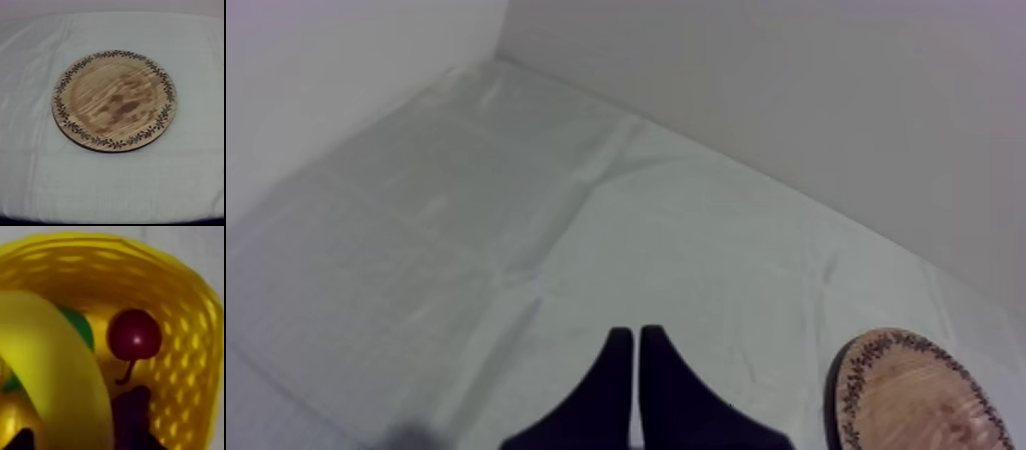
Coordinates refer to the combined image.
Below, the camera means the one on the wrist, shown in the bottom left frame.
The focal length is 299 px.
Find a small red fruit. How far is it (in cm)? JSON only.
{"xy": [134, 334], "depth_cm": 23.6}
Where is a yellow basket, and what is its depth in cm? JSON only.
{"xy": [196, 298], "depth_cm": 19.6}
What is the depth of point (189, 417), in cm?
22.0
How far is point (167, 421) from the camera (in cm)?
24.1
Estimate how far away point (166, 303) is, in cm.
22.2
